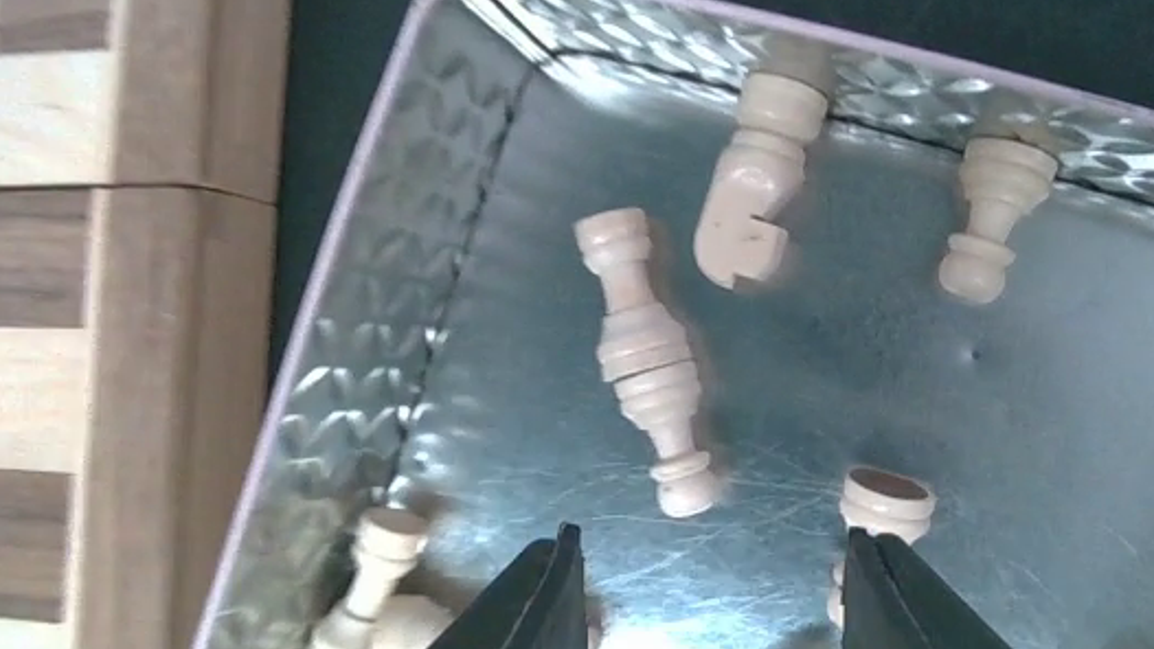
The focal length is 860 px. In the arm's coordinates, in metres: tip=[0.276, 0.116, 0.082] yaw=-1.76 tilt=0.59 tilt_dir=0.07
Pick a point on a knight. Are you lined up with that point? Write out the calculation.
Knight: pixel (742, 194)
Spot straight below the gripper: (773, 497)
Error right in the image ≈ -0.003 m
Error up in the image ≈ 0.055 m
Image right, in the arm's axes = (cos(yaw), sin(yaw)) = (cos(-1.76), sin(-1.76)) = (-0.188, -0.982)
Image up, in the arm's axes = (-sin(yaw), cos(yaw)) = (0.982, -0.188)
Move = error right × image right + error up × image up = -0.003 × (-0.188, -0.982) + 0.055 × (0.982, -0.188) = (0.055, -0.007) m
Goal = tip + move = (0.276, 0.116) + (0.055, -0.007) = (0.331, 0.109) m
Length of the move = √(0.055² + (-0.007)²) = 0.055 m
Lined up (within 0.02 m)? 0.055 ≥ 0.02, so no
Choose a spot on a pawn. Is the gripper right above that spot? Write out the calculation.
Pawn: pixel (983, 220)
Spot straight below the gripper: (773, 497)
Error right in the image ≈ 0.038 m
Error up in the image ≈ 0.050 m
Image right, in the arm's axes = (cos(yaw), sin(yaw)) = (cos(-1.76), sin(-1.76)) = (-0.188, -0.982)
Image up, in the arm's axes = (-sin(yaw), cos(yaw)) = (0.982, -0.188)
Move = error right × image right + error up × image up = 0.038 × (-0.188, -0.982) + 0.050 × (0.982, -0.188) = (0.042, -0.047) m
Goal = tip + move = (0.276, 0.116) + (0.042, -0.047) = (0.318, 0.069) m
Length of the move = √(0.042² + (-0.047)²) = 0.063 m
Lined up (within 0.02 m)? 0.063 ≥ 0.02, so no
